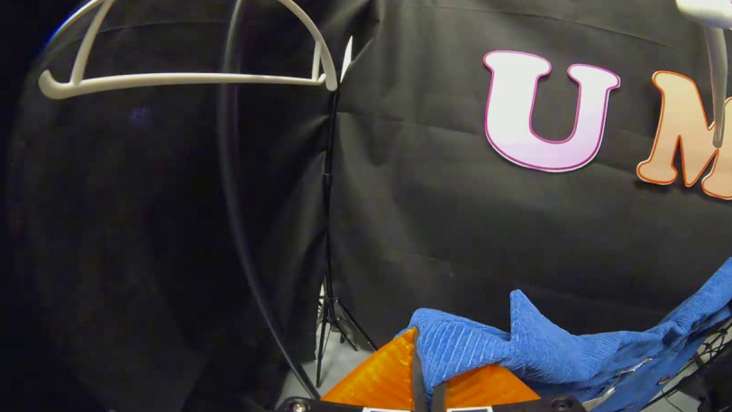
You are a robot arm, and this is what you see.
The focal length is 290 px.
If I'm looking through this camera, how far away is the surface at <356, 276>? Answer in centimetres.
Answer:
83
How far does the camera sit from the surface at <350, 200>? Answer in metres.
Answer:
0.75
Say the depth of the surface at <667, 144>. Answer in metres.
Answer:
0.33
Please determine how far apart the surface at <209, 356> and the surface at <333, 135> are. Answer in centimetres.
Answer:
73
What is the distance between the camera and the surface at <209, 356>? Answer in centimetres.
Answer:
57
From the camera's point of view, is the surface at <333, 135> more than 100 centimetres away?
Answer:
no
